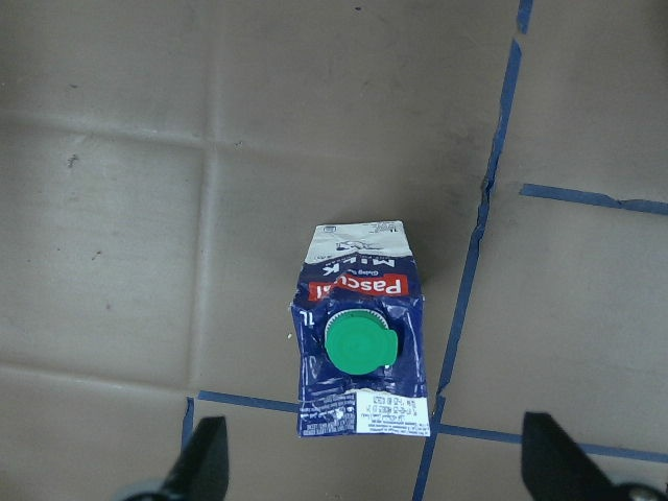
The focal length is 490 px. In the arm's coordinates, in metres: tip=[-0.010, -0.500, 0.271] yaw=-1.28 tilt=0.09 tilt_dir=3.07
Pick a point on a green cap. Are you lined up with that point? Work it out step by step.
Green cap: at (360, 343)
Spot straight below the gripper: (365, 336)
Error right in the picture ≈ -0.002 m
Error up in the picture ≈ -0.004 m
Picture right, in the arm's axes = (cos(yaw), sin(yaw)) = (cos(-1.28), sin(-1.28)) = (0.287, -0.958)
Picture up, in the arm's axes = (-sin(yaw), cos(yaw)) = (0.958, 0.287)
Move = error right · picture right + error up · picture up = -0.002 · (0.287, -0.958) + (-0.004) · (0.958, 0.287) = (-0.004, 0.001) m
Target = tip + move = (-0.010, -0.500) + (-0.004, 0.001) = (-0.014, -0.499) m
Distance to move = √((-0.004)² + 0.001²) = 0.004 m
Lined up (within 0.02 m)? 0.004 < 0.02, so yes
